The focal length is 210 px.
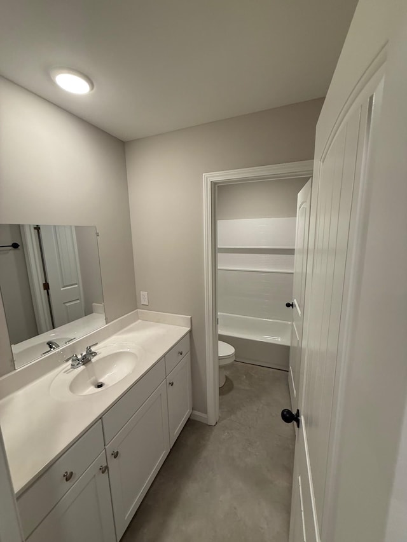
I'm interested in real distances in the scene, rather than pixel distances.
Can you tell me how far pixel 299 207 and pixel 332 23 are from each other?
3.91ft

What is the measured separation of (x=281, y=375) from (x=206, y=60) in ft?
9.43

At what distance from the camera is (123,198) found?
5.96 feet

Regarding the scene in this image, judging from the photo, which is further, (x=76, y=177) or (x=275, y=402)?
(x=275, y=402)

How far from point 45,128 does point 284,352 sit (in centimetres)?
297

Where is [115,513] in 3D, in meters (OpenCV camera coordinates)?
(-0.45, 1.24, 1.09)

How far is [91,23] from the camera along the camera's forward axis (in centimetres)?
82

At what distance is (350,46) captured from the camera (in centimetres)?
41

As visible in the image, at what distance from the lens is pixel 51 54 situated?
95 cm

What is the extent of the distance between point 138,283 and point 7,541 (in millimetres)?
1605

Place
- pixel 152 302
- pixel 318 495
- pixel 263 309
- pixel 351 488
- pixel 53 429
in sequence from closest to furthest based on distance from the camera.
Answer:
pixel 351 488
pixel 318 495
pixel 53 429
pixel 152 302
pixel 263 309

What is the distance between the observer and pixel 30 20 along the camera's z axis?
0.79 m

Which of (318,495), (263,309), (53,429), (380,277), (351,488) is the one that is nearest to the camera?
(380,277)

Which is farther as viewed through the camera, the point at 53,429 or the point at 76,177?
the point at 76,177

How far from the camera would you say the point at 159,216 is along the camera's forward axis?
1790 mm

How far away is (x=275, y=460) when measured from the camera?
1587 mm

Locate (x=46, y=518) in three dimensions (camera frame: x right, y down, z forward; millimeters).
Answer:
(-558, 877, 761)

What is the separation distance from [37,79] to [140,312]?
167 cm

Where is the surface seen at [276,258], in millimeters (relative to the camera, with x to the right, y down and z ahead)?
(995, -165, 2934)

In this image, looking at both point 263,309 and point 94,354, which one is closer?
point 94,354

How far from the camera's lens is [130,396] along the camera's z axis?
3.78 feet

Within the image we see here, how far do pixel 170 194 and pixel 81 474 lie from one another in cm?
170

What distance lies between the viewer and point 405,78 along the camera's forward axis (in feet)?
0.69
